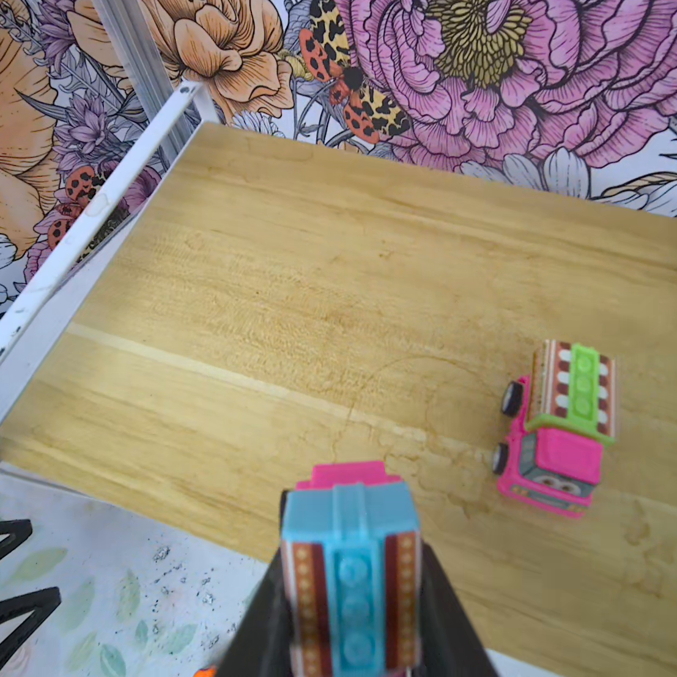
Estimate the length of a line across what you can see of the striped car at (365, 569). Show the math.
Real size ≈ 2.4 cm
Edges: (282, 569), (421, 569)
Size in the image = 421 - 282 = 139 px
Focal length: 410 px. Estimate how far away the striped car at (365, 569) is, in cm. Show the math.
Distance = focal length × real size / size in the image = 410 × 2.4 / 139 = 7.1 cm
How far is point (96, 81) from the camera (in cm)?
59.0
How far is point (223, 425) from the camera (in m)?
0.168
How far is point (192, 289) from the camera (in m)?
0.198
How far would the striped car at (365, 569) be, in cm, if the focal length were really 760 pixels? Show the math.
Distance = focal length × real size / size in the image = 760 × 2.4 / 139 = 13.1 cm
